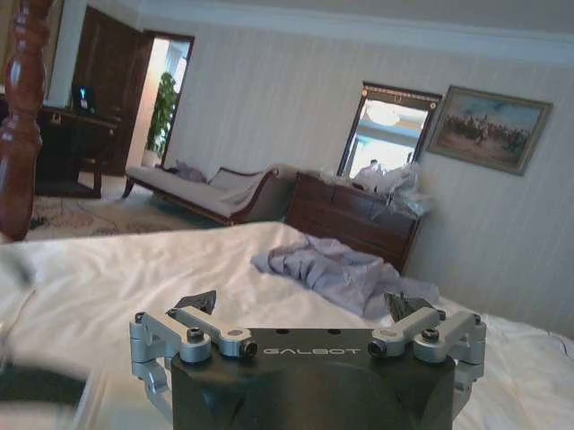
Query: How far away does the spot at column 399, row 149 sit from the point where this was shot? I need it in feet.
Result: 11 ft or so.
Query: is the spot at column 388, row 28 nearer to camera compared to the spot at column 69, row 88
Reply YES or NO.
Result: YES.
Query: how far apart the spot at column 388, row 28 and the spot at column 213, row 126
I need it in feet.
Result: Just about 7 ft.
Query: Camera distance of the spot at column 524, row 90? I need it in feet.
Result: Estimated at 9 ft.
Query: Can you tell how far the spot at column 213, row 126 is from the camera? I need it in feet.
Result: 14 ft or so.
Query: Find the depth of the spot at column 500, row 162. I need it in feet.
Result: Roughly 10 ft.
Query: Estimate the distance from the camera to the spot at column 287, row 262. I need it in feet.
Result: The camera is 3 ft from the spot at column 287, row 262.
